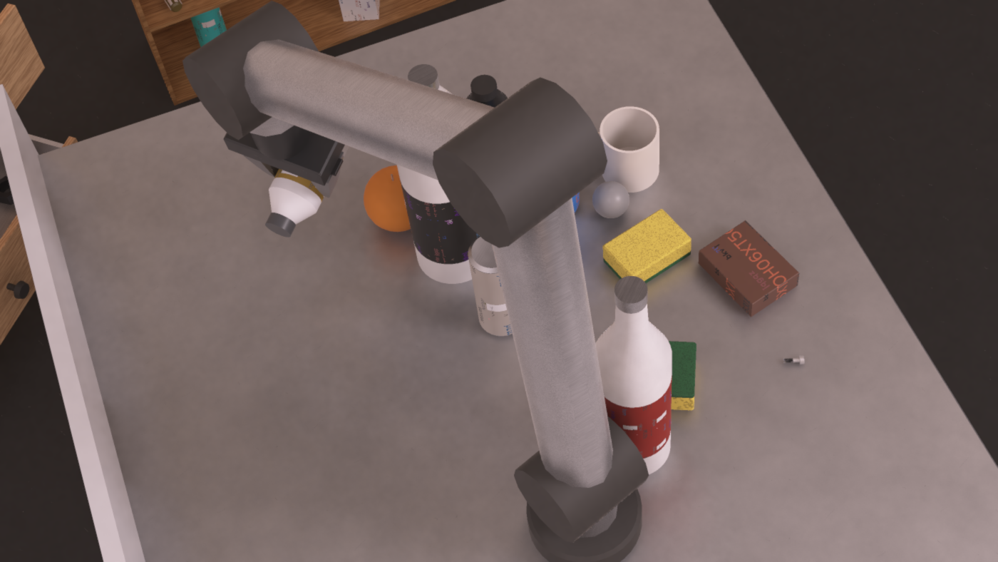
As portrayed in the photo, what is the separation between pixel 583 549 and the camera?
161.3 cm

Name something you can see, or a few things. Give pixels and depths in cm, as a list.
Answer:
- bottle [637,374]: 152.7 cm
- sponge [647,247]: 181.2 cm

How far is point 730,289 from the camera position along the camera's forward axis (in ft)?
5.884

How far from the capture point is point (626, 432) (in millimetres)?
1611

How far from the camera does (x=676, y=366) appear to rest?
1.721 meters

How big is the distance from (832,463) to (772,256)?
0.820 feet

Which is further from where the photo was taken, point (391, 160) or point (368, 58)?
point (368, 58)

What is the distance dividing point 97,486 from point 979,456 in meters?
0.899

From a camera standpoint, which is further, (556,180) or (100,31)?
(100,31)

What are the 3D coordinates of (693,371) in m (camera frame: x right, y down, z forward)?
(0.207, 0.096, 1.717)

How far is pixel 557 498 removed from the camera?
152.4 cm

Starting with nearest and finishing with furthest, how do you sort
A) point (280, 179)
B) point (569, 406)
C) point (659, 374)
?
1. point (569, 406)
2. point (659, 374)
3. point (280, 179)

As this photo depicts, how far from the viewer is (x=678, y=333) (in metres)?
1.783

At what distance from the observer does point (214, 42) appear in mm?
1462

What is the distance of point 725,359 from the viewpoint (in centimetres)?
176.0

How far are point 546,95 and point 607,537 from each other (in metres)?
0.583

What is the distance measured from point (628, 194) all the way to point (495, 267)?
24.4 centimetres

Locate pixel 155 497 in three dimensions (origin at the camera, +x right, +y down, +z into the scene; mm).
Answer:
(-367, 231, 1723)
